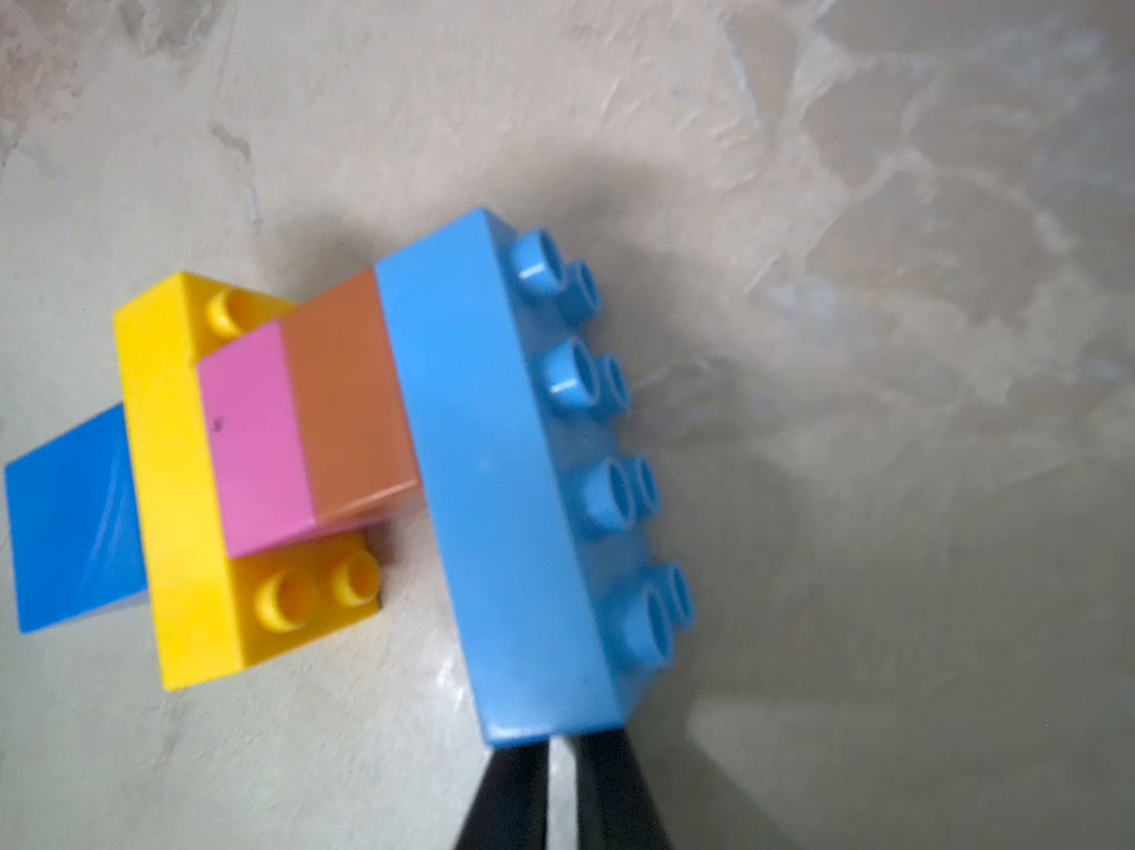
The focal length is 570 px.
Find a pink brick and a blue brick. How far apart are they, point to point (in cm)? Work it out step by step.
Pink brick: at (252, 427), depth ≈ 9.2 cm
Blue brick: at (72, 497), depth ≈ 11.5 cm
Difference in the image plane ≈ 5.0 cm
Depth difference = 11.5 − 9.2 = 2.3 cm
Distance = √(difference in the image plane² + depth difference²) = √(5.0² + 2.3²) = 5.5 cm
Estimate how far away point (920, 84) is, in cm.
8.8
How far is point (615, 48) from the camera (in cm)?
10.7
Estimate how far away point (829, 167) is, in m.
0.092
